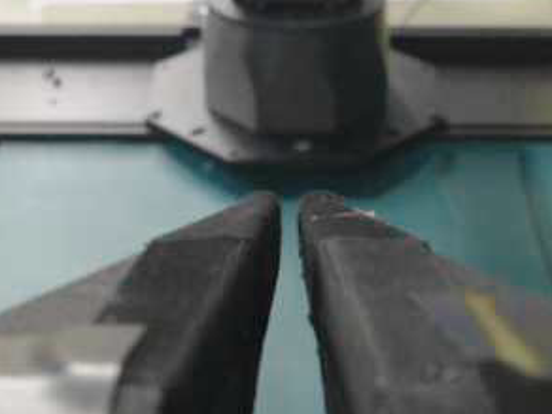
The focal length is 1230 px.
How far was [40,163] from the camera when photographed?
70.0 cm

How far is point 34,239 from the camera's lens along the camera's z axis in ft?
2.080

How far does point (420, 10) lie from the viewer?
0.995 m

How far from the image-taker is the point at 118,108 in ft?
2.501

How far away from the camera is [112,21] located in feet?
3.294

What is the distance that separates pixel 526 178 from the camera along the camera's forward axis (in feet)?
2.239
